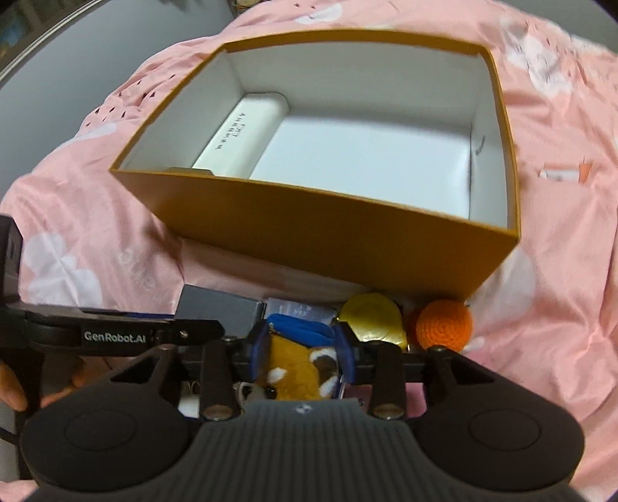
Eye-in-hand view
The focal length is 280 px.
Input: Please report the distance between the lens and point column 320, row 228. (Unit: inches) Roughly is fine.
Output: 7 in
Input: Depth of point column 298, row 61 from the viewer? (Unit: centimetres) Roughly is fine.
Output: 28 cm
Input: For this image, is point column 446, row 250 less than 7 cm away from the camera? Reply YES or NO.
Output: NO
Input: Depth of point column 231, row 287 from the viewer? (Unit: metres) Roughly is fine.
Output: 0.26 m
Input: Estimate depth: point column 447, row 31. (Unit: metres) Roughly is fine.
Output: 0.28 m
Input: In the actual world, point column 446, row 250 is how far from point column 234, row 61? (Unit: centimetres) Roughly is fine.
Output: 33 cm
